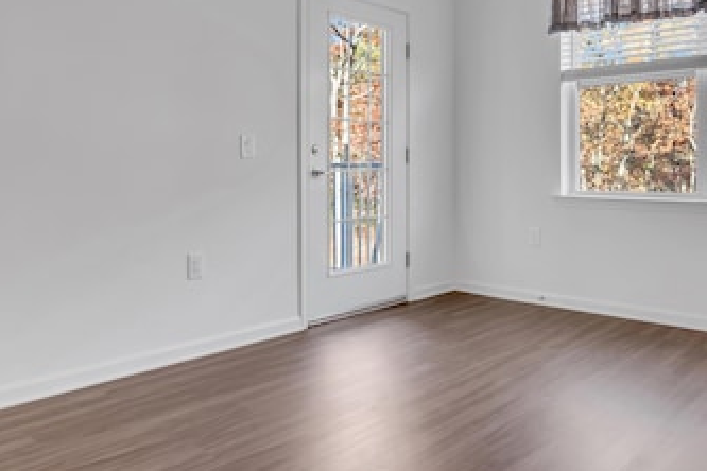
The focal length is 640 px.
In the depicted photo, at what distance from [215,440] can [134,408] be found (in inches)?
21.5

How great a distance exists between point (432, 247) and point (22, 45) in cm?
315

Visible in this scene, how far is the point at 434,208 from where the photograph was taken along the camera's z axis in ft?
16.5

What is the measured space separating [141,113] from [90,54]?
0.36 m

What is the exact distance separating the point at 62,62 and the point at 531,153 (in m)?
3.13

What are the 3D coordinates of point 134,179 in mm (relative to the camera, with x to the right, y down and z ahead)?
(-1078, -295, 3303)

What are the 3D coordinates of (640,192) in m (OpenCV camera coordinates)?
(1.94, -0.30, 4.18)

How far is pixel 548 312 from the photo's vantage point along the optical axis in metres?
4.44

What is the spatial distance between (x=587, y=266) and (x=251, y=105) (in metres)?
2.52

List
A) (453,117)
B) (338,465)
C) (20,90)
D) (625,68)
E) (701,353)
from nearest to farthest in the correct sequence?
(338,465) < (20,90) < (701,353) < (625,68) < (453,117)

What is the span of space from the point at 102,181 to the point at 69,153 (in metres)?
0.20

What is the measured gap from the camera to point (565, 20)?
4284mm

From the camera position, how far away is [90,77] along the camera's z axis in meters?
3.11

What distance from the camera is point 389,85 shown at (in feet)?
15.0

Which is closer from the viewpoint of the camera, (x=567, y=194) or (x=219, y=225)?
(x=219, y=225)

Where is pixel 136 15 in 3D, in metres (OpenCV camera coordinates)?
(-1.07, -1.11, 3.23)

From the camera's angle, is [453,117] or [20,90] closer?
[20,90]

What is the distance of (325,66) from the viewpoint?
411 centimetres

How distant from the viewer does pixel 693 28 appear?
3.79 metres

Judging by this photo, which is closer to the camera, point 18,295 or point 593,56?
point 18,295

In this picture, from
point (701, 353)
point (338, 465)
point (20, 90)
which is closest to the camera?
point (338, 465)

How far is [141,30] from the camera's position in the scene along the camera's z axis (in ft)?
10.7

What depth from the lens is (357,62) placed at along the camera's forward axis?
171 inches
